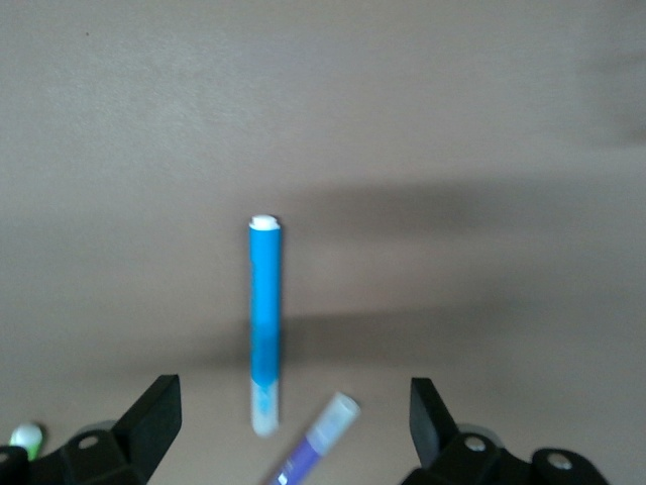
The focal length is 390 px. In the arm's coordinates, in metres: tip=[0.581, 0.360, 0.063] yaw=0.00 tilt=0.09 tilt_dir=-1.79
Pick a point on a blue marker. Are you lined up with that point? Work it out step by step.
Blue marker: at (264, 318)
Spot straight below the gripper: (308, 321)
Offset right in the picture ≈ -0.024 m
Offset up in the picture ≈ 0.006 m
Picture right, in the arm's axes = (cos(yaw), sin(yaw)) = (cos(0.00), sin(0.00)) = (1.000, 0.000)
Picture up, in the arm's axes = (-sin(yaw), cos(yaw)) = (0.000, 1.000)
Move = offset right * picture right + offset up * picture up = -0.024 * (1.000, 0.000) + 0.006 * (0.000, 1.000) = (-0.024, 0.006) m
New position = tip + move = (0.581, 0.360) + (-0.024, 0.006) = (0.557, 0.366) m
Distance to move = sqrt((-0.024)^2 + 0.006^2) = 0.025 m
Lined up (within 0.02 m)? 0.025 >= 0.02, so no
